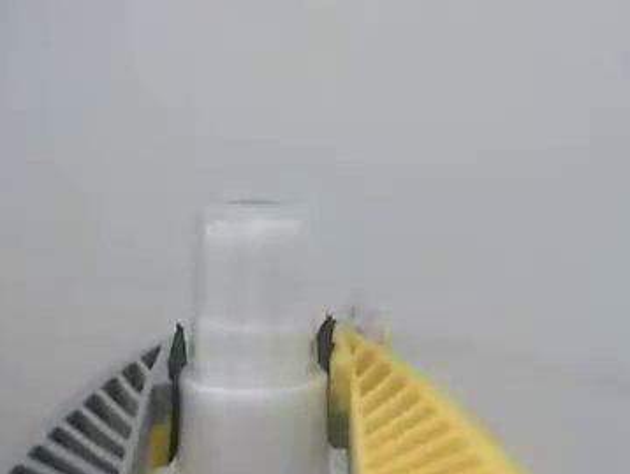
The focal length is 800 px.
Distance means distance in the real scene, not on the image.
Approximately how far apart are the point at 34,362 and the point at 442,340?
1.573 ft

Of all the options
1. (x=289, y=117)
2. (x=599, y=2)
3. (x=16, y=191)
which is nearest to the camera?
(x=599, y=2)

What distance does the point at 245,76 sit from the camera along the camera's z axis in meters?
0.69

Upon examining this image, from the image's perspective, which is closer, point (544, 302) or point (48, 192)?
point (544, 302)

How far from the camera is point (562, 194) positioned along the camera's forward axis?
1.744ft

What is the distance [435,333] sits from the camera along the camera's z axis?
58.5 centimetres

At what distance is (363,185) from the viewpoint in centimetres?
62.1

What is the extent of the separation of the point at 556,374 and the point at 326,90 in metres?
0.28

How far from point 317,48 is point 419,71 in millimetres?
96

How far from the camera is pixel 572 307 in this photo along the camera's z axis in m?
0.53

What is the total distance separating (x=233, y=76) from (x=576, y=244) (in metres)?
0.33

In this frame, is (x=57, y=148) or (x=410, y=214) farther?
(x=57, y=148)

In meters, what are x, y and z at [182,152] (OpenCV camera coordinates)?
(-0.123, -0.078, 0.731)

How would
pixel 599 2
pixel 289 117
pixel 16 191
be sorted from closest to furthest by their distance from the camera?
pixel 599 2, pixel 289 117, pixel 16 191

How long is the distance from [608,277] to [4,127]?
2.131 feet

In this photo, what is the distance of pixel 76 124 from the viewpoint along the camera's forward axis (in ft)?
2.65

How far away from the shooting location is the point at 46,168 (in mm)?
833

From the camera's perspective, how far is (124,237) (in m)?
0.78

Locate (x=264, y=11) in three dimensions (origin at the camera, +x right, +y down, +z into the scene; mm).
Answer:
(-43, -193, 678)

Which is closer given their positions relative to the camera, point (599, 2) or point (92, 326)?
point (599, 2)

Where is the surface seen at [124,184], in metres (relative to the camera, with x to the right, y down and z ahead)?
(-0.187, -0.052, 0.775)

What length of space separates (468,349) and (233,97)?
0.30 m

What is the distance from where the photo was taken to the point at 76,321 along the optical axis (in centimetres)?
81.5
